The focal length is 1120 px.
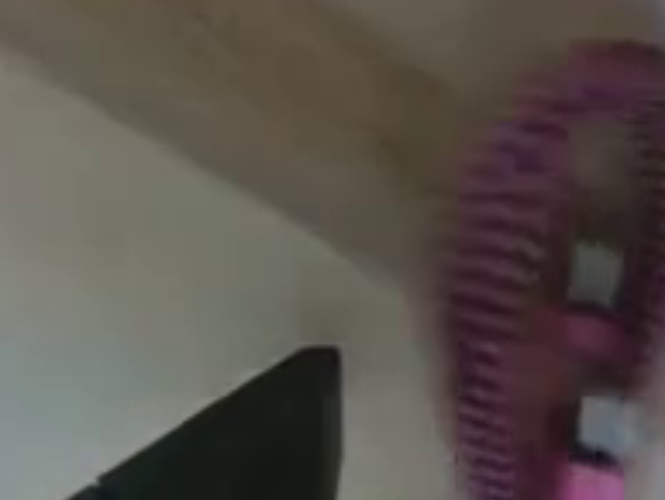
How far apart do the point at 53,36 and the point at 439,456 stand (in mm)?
57

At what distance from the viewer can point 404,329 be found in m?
0.109

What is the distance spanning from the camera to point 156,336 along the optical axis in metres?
0.108

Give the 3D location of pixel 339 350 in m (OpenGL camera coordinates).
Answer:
(0.001, -0.010, -0.110)

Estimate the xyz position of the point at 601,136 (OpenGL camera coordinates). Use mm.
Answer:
(24, 10, -99)

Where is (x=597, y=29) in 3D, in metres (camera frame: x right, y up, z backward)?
(0.023, 0.019, -0.095)

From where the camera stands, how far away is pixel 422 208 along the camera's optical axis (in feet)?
0.336

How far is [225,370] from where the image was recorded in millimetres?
110

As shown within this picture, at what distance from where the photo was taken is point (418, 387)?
0.113m

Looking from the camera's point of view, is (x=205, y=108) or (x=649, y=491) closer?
(x=205, y=108)

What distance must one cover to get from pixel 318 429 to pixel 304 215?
1.9 cm

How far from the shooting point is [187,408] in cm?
11.2

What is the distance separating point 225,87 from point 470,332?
1.29 inches

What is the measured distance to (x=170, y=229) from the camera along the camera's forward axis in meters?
0.102

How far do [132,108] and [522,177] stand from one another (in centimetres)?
3.4

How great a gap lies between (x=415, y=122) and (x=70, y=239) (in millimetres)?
32

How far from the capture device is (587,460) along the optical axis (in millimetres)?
111

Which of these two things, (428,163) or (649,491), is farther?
(649,491)

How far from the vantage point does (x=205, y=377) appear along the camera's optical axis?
0.110 meters
